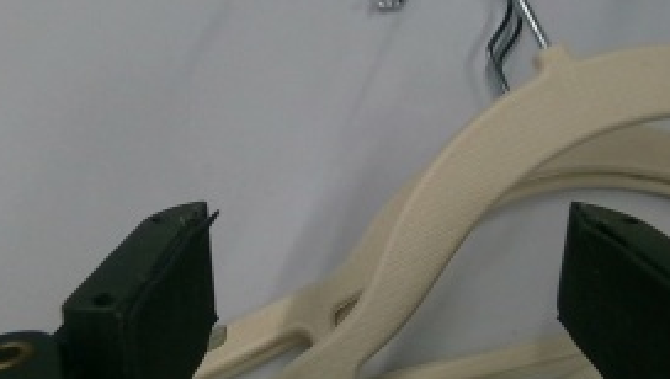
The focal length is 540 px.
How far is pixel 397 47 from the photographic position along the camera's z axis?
20.0 centimetres

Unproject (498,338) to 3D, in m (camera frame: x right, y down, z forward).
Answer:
(0.047, 0.043, 0.153)

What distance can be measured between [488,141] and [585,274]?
4.0 cm

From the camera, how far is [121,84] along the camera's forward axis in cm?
19.9

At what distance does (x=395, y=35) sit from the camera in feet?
0.664

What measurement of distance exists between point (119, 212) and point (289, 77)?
76mm

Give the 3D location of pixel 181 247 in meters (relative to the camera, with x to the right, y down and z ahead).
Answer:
(-0.025, 0.009, 0.086)

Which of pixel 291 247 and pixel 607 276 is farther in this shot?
pixel 291 247

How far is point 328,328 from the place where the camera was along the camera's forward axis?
0.498ft

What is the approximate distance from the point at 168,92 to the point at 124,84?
0.058ft

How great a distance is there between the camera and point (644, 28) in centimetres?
19.8

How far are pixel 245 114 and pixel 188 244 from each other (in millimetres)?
109

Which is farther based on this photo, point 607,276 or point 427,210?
point 427,210

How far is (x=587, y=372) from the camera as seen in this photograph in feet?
0.473

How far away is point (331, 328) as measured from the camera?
15.2 centimetres

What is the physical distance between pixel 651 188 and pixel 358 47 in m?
0.110

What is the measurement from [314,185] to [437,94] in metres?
0.055

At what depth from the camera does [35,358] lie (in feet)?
0.210

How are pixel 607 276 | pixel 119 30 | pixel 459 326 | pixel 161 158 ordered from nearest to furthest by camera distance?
pixel 607 276, pixel 459 326, pixel 161 158, pixel 119 30

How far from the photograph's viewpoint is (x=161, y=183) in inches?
7.11

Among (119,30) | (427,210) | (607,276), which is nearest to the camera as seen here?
(607,276)

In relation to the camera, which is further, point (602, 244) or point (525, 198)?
point (525, 198)

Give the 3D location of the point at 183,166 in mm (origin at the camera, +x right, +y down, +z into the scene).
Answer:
(-52, -8, 183)
